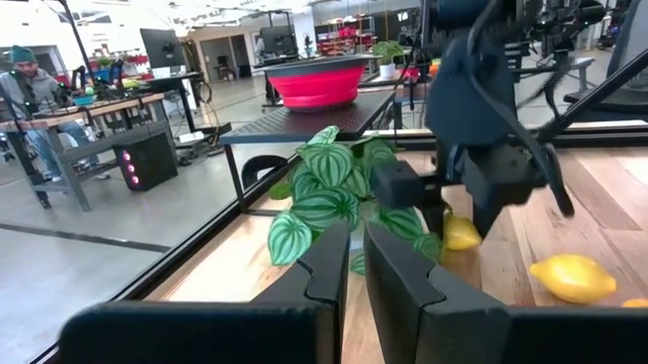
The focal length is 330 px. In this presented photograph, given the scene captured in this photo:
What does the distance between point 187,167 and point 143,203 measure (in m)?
1.036

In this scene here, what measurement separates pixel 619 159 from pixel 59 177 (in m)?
4.400

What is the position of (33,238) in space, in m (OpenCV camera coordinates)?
(-2.472, 0.450, 2.744)

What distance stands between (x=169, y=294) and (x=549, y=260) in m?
0.408

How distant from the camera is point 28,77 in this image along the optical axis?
9.651ft

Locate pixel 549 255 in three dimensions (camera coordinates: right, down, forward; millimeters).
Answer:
(248, 78, 361)

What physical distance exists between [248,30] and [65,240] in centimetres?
334.0

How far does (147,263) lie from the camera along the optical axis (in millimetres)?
2141

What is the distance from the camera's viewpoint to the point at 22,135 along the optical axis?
3193mm

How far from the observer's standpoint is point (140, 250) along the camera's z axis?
2.330 metres

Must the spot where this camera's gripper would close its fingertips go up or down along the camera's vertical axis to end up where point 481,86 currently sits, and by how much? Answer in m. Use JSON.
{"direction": "up", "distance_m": 0.089}

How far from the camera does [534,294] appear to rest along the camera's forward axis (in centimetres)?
31.2

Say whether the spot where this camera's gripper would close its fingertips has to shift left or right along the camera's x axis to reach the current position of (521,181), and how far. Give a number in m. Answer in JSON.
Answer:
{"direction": "right", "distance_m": 0.151}

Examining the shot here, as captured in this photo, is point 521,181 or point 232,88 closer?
point 521,181

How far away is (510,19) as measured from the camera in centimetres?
26.5

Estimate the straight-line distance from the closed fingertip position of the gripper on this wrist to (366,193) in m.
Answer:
0.253

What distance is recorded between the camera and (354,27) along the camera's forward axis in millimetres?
3901

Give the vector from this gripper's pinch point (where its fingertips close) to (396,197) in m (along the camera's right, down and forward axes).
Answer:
(0.058, -0.007, 0.211)

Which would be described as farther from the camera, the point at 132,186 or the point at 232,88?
the point at 232,88

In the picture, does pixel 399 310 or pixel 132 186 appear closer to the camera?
pixel 399 310

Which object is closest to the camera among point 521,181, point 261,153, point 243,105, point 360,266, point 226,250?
point 521,181

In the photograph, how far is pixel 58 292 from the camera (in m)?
1.963

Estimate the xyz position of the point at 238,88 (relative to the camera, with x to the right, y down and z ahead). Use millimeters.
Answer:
(-1377, -1517, 5141)

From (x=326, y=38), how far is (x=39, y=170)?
3.577m

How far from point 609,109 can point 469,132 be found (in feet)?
8.221

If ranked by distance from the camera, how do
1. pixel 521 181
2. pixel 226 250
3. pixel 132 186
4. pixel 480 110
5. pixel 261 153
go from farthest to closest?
pixel 132 186 → pixel 261 153 → pixel 226 250 → pixel 521 181 → pixel 480 110

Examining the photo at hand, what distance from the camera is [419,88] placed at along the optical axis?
177.4cm
